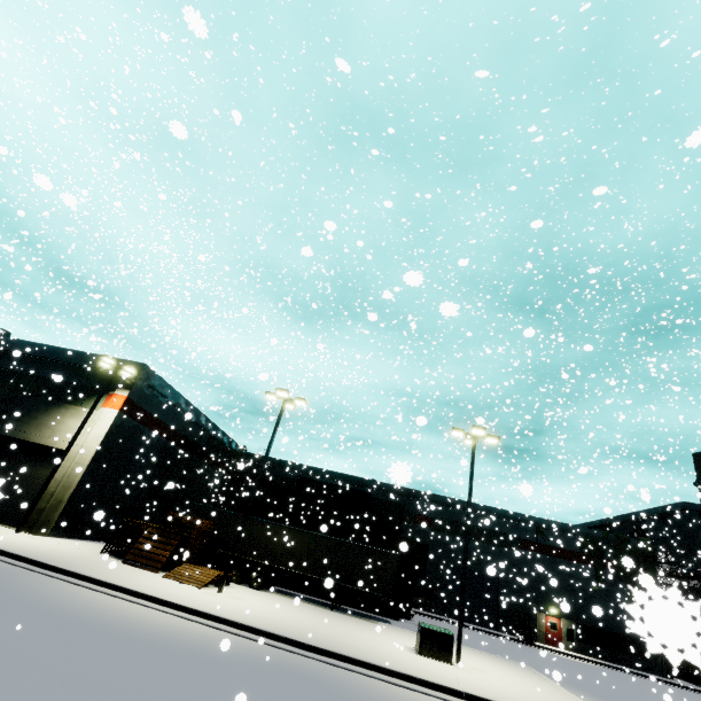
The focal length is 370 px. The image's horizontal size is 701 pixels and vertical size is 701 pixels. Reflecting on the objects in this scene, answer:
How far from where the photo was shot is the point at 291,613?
1630cm

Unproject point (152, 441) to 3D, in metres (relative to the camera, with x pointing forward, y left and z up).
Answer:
(27.44, 14.79, -6.88)

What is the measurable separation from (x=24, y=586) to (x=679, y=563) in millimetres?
54395

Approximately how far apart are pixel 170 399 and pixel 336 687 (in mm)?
23842

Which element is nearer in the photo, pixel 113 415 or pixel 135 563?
pixel 135 563

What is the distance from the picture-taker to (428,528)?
38.5m

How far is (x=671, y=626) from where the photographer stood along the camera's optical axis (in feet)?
2.31

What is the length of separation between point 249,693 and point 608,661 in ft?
133

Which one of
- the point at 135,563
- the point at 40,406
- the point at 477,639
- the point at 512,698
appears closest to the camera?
the point at 512,698

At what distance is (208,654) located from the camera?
9.35 meters

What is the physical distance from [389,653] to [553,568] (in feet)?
102

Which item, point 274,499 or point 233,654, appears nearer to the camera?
point 233,654

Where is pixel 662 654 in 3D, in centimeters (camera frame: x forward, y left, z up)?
(3173, -2775, -2715)

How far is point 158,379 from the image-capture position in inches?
1052

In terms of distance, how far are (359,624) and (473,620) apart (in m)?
23.4

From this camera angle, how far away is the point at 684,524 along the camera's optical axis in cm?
3825

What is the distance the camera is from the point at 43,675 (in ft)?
20.8

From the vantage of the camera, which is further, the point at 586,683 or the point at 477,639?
the point at 477,639

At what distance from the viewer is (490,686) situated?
12.4 meters

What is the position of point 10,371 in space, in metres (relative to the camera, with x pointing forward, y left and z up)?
(26.10, 23.88, -1.57)

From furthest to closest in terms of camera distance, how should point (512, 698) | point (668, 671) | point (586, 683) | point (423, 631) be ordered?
point (668, 671)
point (586, 683)
point (423, 631)
point (512, 698)

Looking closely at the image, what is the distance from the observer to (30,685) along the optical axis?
19.4 feet

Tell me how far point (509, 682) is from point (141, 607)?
45.5 ft
